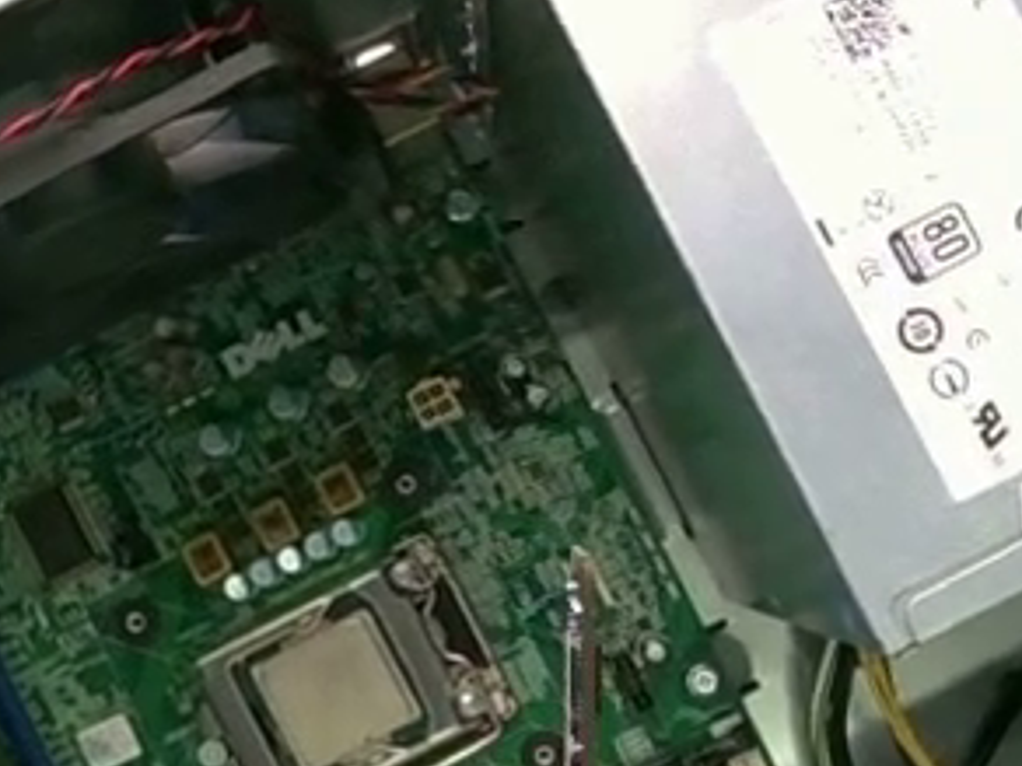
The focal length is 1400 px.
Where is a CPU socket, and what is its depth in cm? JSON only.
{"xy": [369, 683], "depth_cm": 33.7}
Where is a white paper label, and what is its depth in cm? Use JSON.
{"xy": [981, 246], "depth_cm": 20.3}
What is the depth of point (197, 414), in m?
0.345
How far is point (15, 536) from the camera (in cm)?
34.4
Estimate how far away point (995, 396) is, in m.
0.203
